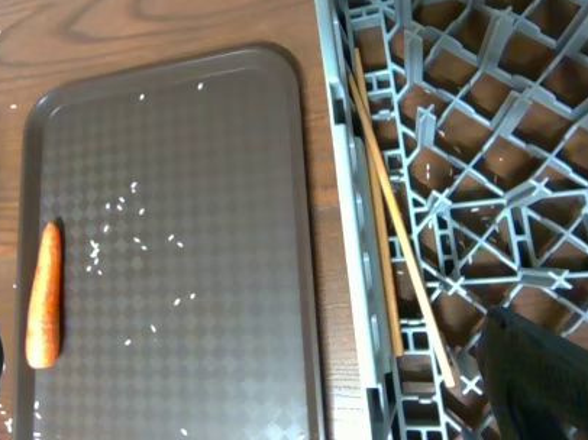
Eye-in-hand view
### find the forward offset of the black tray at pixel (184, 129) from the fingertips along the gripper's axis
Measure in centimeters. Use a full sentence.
In the gripper's forward direction, the gap from the tips to the black tray at pixel (184, 129) measures 35.5 centimeters.

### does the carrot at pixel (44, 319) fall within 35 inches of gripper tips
Yes.

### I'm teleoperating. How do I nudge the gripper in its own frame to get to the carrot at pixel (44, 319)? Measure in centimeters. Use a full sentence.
Measured from the fingertips in gripper coordinates, the carrot at pixel (44, 319) lies 18.8 centimeters to the left, 23.6 centimeters down and 27.4 centimeters forward.

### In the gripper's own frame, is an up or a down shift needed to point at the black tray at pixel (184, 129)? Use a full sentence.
To aim directly at the black tray at pixel (184, 129), the end effector must shift, in its own frame, down.

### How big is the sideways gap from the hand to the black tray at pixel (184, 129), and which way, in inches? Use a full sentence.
The left-right offset of the black tray at pixel (184, 129) with respect to the end effector is 2.2 inches to the left.

